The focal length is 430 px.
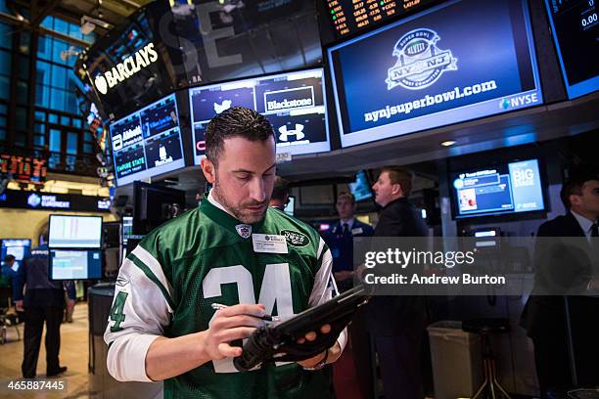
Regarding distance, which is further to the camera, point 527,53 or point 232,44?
point 232,44

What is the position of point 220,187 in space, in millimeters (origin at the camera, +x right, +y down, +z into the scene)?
(-204, -32, 1116)

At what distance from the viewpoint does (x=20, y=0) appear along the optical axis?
12242mm

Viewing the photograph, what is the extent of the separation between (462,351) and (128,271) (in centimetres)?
341

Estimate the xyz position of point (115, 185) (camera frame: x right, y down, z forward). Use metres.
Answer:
(-2.30, -0.18, 5.40)

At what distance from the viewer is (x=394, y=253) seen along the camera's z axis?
3.15 m

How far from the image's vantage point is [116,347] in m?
0.96

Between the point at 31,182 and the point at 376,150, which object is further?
the point at 31,182

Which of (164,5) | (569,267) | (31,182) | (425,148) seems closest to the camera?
(569,267)

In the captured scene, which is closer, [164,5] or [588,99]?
[588,99]

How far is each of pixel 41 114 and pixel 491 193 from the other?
16.7 metres

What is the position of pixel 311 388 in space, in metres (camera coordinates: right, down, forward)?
(0.03, 0.51, 1.15)

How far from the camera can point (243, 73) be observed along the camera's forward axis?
5.18 m

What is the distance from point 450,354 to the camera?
12.3 ft

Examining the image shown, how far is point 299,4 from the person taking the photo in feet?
13.4

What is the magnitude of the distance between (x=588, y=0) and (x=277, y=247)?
2400 mm

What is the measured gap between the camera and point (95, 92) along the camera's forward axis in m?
5.42

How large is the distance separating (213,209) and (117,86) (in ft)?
14.9

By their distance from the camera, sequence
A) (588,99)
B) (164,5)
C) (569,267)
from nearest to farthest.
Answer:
(588,99) < (569,267) < (164,5)

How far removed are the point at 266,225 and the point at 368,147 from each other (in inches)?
93.1

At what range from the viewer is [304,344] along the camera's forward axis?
84 cm

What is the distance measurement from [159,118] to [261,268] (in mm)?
3819

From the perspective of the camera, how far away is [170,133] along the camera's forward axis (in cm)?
443
